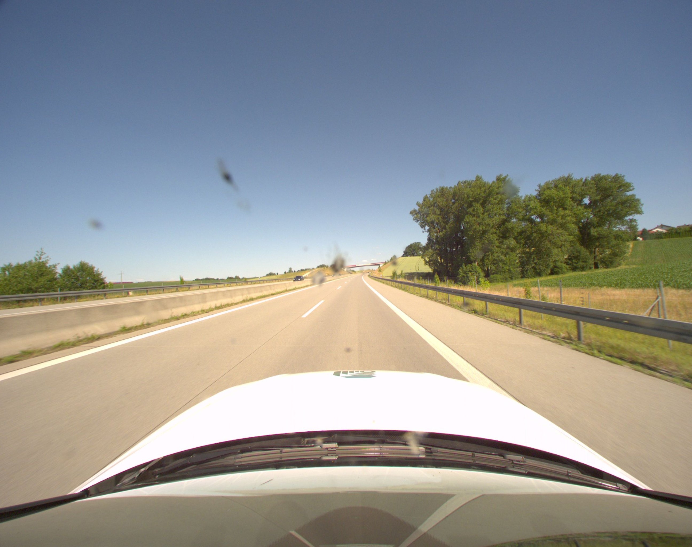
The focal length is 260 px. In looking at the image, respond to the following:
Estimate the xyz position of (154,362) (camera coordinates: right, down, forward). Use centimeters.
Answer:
(-351, 159, 462)

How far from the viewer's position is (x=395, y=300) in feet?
48.7

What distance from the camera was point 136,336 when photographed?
22.1 feet

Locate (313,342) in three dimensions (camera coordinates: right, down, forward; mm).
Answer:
(-830, 1549, 5782)

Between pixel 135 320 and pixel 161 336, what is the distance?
6.63ft

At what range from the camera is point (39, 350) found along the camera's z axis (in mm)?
5278

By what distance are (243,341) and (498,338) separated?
5.86m

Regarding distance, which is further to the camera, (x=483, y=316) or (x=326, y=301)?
(x=326, y=301)

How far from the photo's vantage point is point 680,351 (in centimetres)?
501

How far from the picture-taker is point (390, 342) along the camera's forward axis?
581 centimetres

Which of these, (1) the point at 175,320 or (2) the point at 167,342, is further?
(1) the point at 175,320

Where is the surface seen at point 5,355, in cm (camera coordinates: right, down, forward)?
(-639, 151, 479)

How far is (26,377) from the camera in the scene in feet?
13.3

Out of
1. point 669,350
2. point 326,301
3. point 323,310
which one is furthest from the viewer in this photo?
point 326,301

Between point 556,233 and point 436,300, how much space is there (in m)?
83.6

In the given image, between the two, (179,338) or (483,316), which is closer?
(179,338)

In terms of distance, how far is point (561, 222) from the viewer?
256 feet

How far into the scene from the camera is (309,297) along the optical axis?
56.4ft

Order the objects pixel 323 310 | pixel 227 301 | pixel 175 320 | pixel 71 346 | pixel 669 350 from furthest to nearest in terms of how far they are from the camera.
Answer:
1. pixel 227 301
2. pixel 323 310
3. pixel 175 320
4. pixel 71 346
5. pixel 669 350

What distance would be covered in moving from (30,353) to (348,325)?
6.76 m

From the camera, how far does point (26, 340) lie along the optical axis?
5.21 m

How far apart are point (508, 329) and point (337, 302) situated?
8.67 meters

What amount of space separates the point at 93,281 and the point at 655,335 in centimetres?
5443
